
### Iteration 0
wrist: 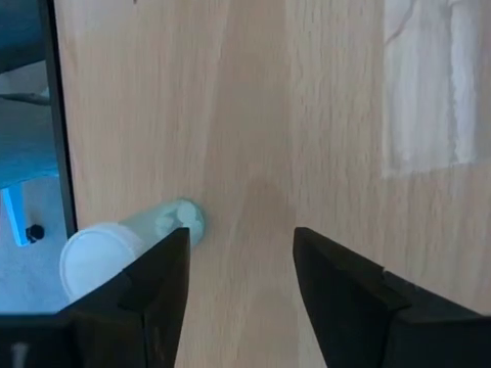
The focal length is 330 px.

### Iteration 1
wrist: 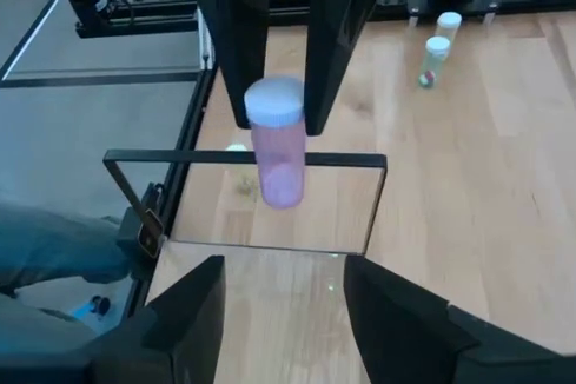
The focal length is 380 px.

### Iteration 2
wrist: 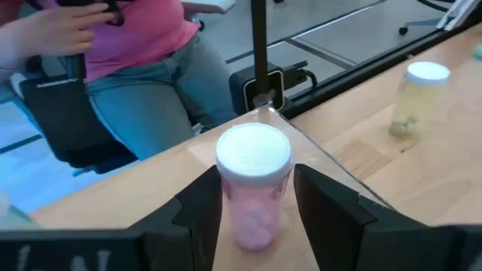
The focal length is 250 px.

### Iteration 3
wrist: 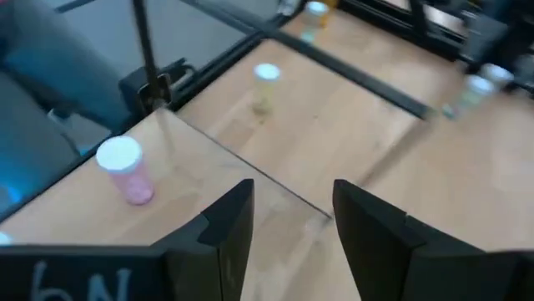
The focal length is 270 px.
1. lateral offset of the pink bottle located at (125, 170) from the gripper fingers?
99 mm to the left
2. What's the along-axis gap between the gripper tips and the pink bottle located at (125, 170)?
60 mm
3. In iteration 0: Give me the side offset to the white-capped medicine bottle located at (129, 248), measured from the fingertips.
32 mm to the left
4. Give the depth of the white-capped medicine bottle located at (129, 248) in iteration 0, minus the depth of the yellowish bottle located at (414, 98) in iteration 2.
-104 mm
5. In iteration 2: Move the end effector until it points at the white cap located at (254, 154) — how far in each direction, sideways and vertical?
5 mm to the left / 17 mm up
